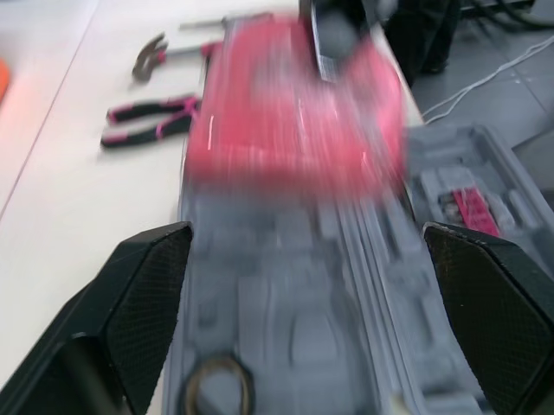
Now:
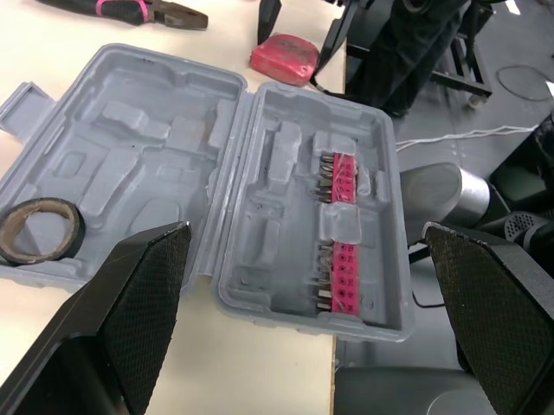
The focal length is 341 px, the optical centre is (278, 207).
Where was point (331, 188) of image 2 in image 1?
hidden
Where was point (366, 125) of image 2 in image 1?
[464, 139]
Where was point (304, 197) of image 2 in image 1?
hidden
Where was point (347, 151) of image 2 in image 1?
[465, 183]
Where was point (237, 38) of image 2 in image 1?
hidden
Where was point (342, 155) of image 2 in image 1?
[462, 191]
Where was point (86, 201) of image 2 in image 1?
[243, 344]
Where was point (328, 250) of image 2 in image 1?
hidden
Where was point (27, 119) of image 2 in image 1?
hidden
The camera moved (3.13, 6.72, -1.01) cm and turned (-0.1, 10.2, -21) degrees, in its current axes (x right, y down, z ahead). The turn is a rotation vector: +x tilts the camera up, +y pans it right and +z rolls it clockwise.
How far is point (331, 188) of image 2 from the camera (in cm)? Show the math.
Match in image 1: hidden, so can't triangulate
Estimated depth ~ 25.3 cm
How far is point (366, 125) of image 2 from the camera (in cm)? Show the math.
Match in image 1: (464, 139)
Lens distortion: small
Without the rotation = (464, 139) rotated by (0.1, -10.2, 21) degrees = (403, 199)
Shift in y = 199 - 125 = 74 px
Pixels from centre = 199 - 207 = -8 px
Depth = (focal length * move down - pixels from centre * move ahead) / shift = (341 * 6.72 - (-8) * (-1.01)) / 74 = (2291.52 - 8.08) / 74 = 2283.44 / 74 = 30.9 cm
